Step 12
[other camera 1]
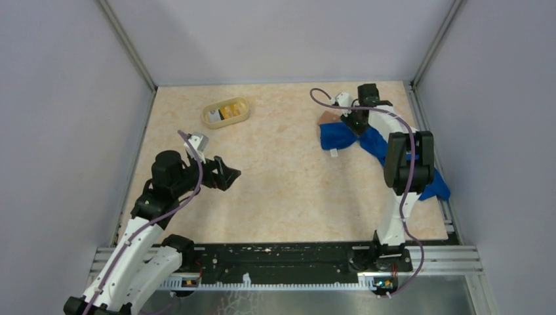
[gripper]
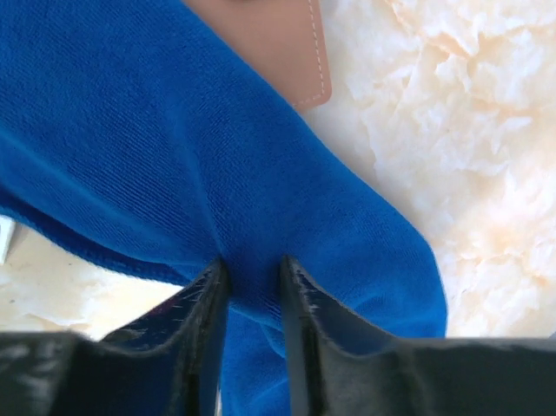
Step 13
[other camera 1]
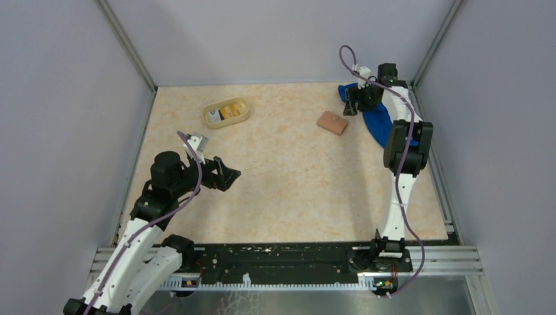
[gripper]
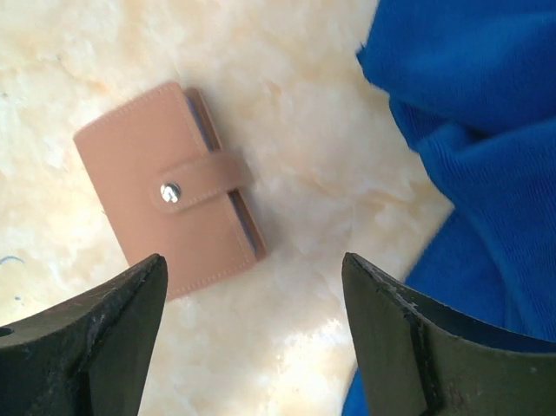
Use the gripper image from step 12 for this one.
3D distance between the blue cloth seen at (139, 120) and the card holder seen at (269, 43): 0.05 m
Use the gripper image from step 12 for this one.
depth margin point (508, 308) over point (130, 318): 0.08 m
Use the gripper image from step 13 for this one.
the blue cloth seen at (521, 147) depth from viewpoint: 0.15 m
